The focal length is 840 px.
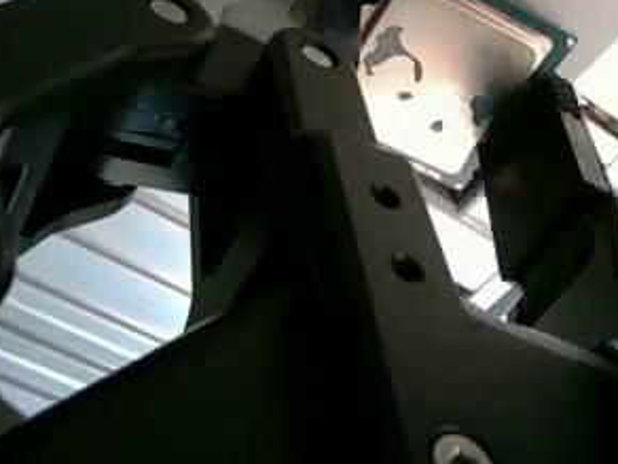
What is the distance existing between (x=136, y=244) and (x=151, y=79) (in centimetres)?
33.0

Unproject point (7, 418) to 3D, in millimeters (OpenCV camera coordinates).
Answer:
(-24, 15, 72)

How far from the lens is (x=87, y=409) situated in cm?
6.7

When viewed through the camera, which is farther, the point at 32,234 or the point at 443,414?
the point at 32,234

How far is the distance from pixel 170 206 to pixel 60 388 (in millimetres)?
155

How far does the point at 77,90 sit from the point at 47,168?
0.014 meters

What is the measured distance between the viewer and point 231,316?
0.262ft

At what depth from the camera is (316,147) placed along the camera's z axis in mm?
91

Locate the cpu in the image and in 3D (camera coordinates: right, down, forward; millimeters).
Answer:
(445, 56), at (23, -30, 140)

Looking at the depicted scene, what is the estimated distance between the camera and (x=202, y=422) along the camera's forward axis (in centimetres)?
6.9

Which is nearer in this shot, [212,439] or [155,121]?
[212,439]

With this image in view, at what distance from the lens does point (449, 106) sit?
0.147 m

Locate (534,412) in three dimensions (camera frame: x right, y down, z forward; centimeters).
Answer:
(2.1, 1.7, 8.0)

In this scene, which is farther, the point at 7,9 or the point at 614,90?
the point at 614,90

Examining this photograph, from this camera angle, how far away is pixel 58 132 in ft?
0.312

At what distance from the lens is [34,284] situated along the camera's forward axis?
0.447m

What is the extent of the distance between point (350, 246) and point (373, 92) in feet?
0.230

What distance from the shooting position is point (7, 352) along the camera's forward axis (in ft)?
1.591
